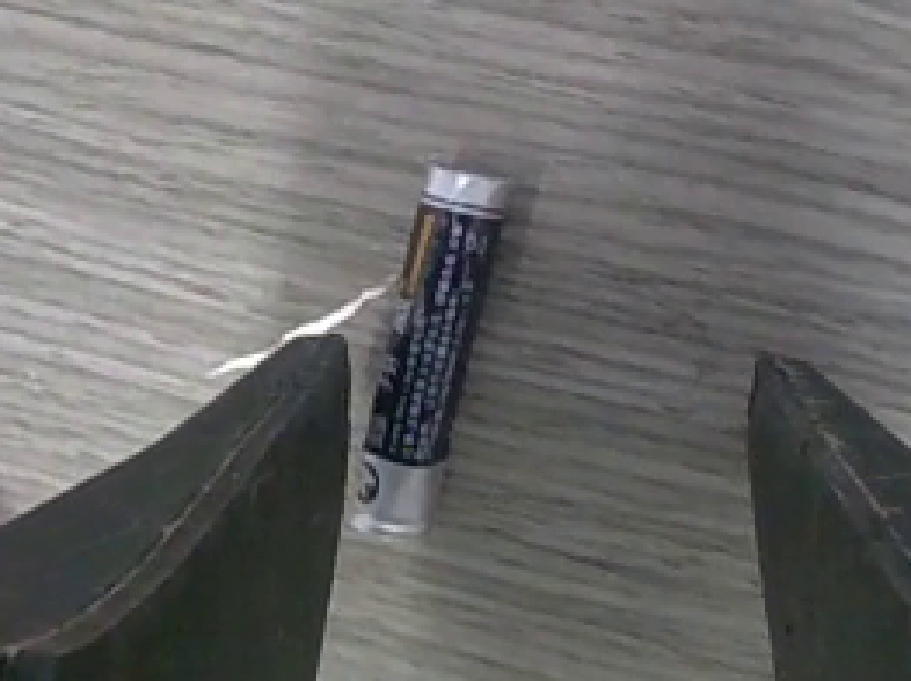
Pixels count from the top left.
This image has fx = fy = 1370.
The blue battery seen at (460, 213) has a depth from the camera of 0.151 meters.
